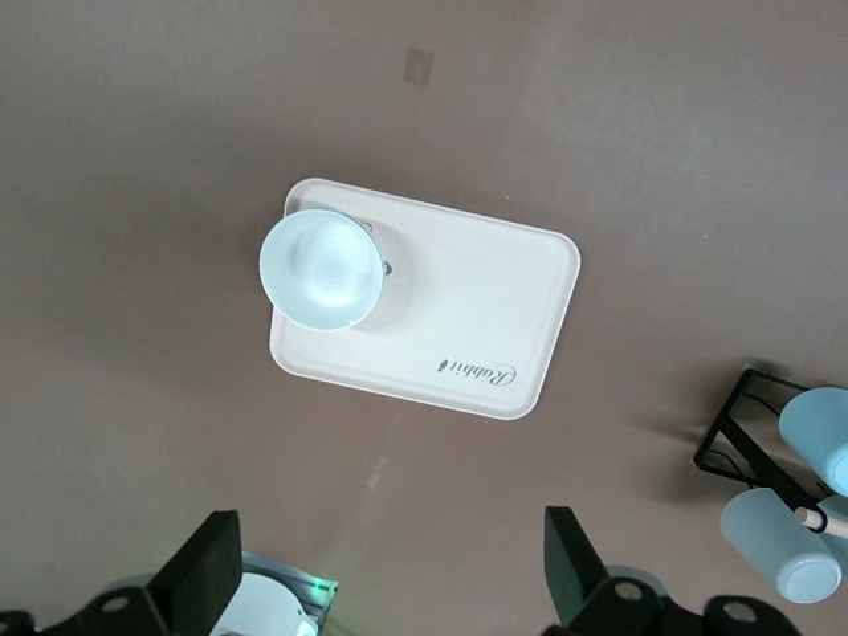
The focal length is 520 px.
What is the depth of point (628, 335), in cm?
55.8
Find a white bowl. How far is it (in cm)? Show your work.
Position in the image: (322, 274)
Edge pixels: (260, 269), (383, 269)
Size in the image = 383 - 260 = 123 px
True size ≈ 11.9 cm
Depth = focal length × true size / size in the image = 520 × 11.9 / 123 = 50.3 cm
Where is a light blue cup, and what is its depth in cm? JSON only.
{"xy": [814, 420], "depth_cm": 46.6}
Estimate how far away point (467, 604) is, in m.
0.70
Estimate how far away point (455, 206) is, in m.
0.52
